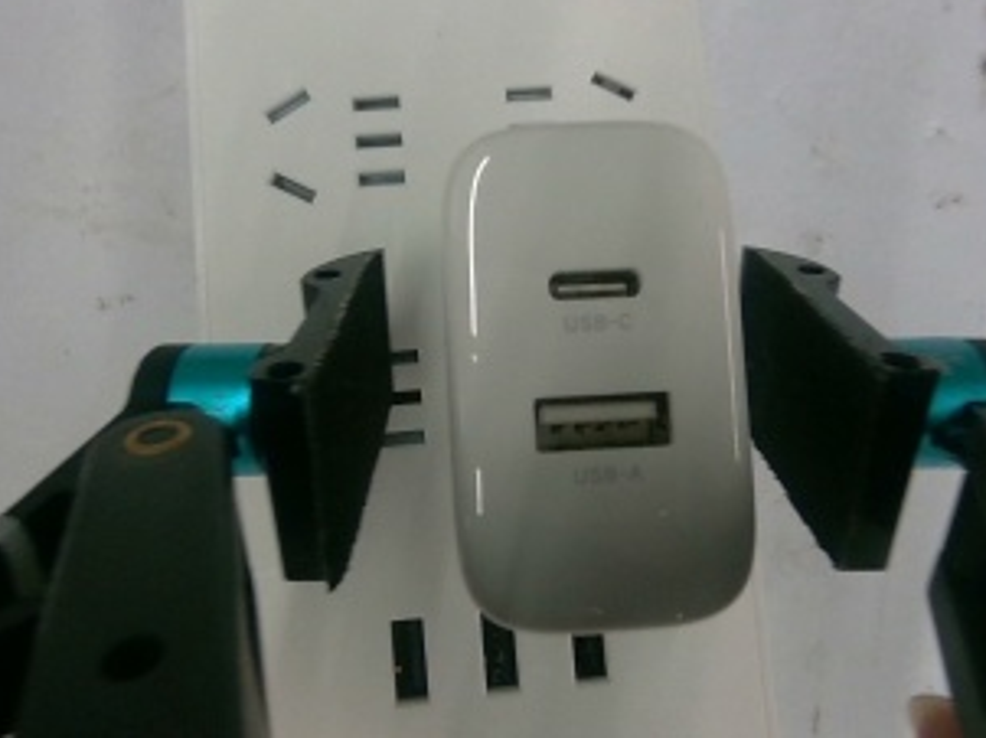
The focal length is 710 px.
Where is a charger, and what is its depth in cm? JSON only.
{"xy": [595, 360], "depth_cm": 7.6}
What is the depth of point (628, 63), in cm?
11.9
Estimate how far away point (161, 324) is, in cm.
14.0
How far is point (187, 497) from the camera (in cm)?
6.2
